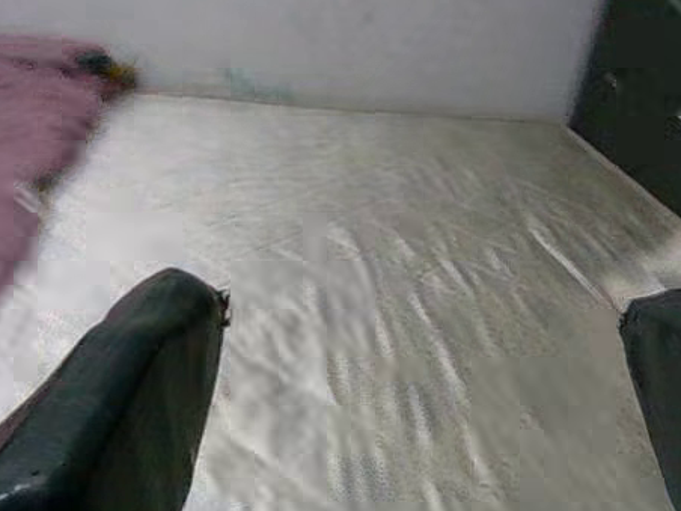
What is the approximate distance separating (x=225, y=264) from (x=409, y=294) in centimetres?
24.6

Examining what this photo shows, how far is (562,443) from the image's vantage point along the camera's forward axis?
0.607 meters

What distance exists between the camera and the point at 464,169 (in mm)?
1209

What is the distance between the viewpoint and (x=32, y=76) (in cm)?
120.3

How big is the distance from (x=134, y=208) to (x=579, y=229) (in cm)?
72.1

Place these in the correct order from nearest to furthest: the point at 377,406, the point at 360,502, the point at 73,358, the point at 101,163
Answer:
the point at 73,358 < the point at 360,502 < the point at 377,406 < the point at 101,163

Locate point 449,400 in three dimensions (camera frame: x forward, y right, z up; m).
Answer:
(0.647, 0.117, -0.155)

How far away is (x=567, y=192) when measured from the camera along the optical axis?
3.840ft

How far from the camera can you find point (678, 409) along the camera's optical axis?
8.4cm

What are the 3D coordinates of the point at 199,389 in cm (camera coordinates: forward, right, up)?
(9.2, -2.1, -2.0)

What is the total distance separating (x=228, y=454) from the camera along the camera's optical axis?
0.557 meters

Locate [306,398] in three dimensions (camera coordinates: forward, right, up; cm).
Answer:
(62.6, -3.4, -14.7)

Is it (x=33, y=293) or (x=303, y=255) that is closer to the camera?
(x=33, y=293)

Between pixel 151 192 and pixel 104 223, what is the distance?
114mm

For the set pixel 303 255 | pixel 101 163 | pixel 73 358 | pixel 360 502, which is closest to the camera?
pixel 73 358

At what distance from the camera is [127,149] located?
1099 mm

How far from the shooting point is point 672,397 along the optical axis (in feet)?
0.281

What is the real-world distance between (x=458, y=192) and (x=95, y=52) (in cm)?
75.9

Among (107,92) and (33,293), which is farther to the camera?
(107,92)

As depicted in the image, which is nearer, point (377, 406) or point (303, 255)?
point (377, 406)

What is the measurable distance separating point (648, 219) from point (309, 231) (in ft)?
2.115

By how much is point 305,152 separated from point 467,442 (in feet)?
2.403

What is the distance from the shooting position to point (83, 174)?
1.005 metres
